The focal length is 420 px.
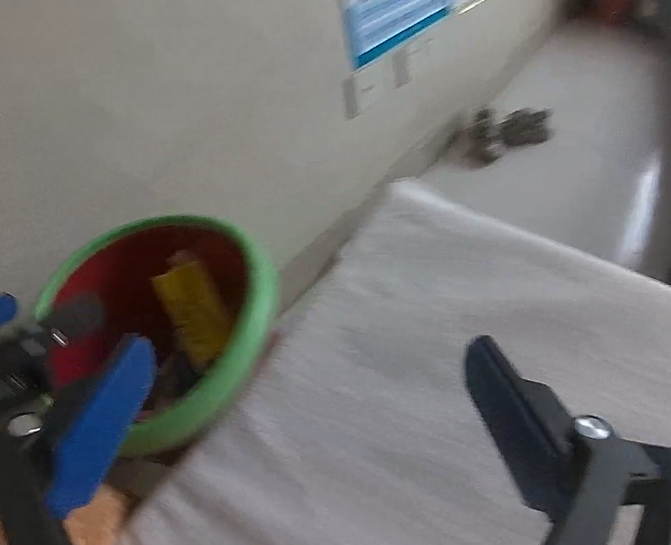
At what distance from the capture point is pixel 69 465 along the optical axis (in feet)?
0.22

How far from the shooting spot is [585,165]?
1.01 meters

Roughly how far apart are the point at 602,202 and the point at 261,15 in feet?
3.05

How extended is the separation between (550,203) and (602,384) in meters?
0.81

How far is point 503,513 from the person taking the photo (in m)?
0.22

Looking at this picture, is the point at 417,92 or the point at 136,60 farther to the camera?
the point at 417,92

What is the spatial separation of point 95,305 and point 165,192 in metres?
0.39

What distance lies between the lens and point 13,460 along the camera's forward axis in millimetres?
57

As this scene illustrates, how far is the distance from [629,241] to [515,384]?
1013 millimetres

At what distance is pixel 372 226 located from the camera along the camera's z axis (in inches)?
15.22

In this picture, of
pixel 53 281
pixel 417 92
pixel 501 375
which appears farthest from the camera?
pixel 417 92

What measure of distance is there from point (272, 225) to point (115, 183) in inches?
12.55

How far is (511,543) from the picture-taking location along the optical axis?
21.0 centimetres

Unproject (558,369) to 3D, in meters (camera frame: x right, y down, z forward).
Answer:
(0.166, 0.075, 0.277)

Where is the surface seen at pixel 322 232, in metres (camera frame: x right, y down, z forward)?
(-0.027, -0.083, 0.866)

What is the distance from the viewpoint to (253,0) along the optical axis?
18.66 inches

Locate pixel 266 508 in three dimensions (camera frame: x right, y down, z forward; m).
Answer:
(-0.043, 0.160, 0.247)

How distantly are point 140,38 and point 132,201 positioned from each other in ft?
0.70

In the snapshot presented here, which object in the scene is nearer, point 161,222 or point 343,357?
point 343,357

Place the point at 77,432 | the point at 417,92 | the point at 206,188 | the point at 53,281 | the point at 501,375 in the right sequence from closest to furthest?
the point at 77,432
the point at 501,375
the point at 53,281
the point at 206,188
the point at 417,92

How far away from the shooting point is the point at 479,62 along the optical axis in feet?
3.58

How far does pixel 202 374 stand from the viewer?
1.301 feet

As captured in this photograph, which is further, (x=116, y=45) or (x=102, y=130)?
(x=102, y=130)
